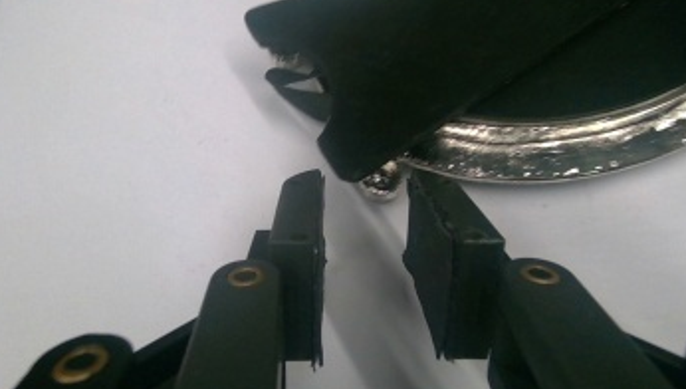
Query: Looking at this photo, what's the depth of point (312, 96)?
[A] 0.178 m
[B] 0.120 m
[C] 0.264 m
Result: [B]
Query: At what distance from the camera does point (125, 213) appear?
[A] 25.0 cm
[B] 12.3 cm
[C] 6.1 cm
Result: [B]
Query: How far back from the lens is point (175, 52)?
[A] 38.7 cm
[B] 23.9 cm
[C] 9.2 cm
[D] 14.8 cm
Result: [D]
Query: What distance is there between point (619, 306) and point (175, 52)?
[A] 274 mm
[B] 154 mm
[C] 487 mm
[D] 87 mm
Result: [B]
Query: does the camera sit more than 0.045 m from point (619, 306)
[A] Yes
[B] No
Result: [A]
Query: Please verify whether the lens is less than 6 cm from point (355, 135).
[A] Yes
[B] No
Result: [B]
